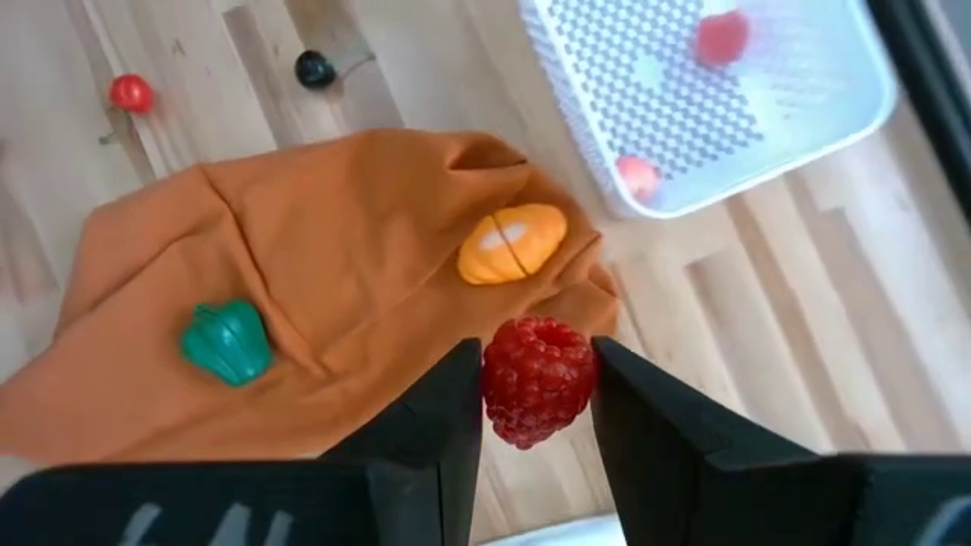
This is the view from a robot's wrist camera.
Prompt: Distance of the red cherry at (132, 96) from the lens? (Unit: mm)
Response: Along the camera's viewing axis, the red cherry at (132, 96) is 326 millimetres out.

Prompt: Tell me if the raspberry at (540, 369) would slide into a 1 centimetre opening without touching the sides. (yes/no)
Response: no

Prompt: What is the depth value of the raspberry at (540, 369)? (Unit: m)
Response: Seen from the camera, the raspberry at (540, 369) lies at a depth of 0.091 metres.

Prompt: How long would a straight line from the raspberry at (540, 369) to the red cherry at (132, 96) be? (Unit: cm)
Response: A string stretched from the raspberry at (540, 369) to the red cherry at (132, 96) would measure 37.0 centimetres.

